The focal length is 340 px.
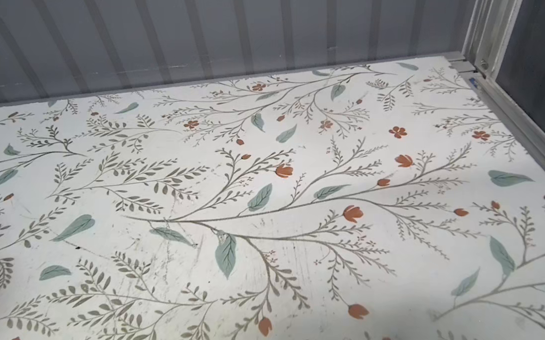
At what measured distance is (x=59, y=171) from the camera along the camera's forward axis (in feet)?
1.111

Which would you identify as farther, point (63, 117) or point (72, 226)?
point (63, 117)

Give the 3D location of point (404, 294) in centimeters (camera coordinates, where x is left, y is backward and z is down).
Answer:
(-8.4, -20.1, 7.4)

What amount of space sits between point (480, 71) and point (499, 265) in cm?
30.3

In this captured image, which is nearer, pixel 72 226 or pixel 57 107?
pixel 72 226

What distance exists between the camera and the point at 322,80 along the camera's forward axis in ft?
1.312

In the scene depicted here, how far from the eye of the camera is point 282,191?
0.280 metres

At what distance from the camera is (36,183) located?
0.328 meters

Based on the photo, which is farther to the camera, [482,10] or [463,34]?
[463,34]

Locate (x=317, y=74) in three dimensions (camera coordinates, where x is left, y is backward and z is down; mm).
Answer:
(-57, -412, -108)

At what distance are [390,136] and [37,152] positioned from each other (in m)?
0.354

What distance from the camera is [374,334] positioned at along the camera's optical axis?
7.34 inches

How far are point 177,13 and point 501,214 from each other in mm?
400

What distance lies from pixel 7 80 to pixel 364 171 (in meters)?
0.481

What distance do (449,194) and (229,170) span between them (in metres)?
0.186

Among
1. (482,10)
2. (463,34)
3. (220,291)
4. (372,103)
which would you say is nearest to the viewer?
(220,291)

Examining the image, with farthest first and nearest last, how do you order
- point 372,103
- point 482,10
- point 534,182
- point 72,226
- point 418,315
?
point 482,10 > point 372,103 > point 72,226 > point 534,182 > point 418,315

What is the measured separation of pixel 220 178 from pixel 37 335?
0.158 m

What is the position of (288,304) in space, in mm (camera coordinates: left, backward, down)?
(-11, -208, 80)

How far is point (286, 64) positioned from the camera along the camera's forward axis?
0.467m

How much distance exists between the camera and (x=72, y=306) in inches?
9.08

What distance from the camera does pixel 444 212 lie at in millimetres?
241

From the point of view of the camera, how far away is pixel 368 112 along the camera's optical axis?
1.126ft
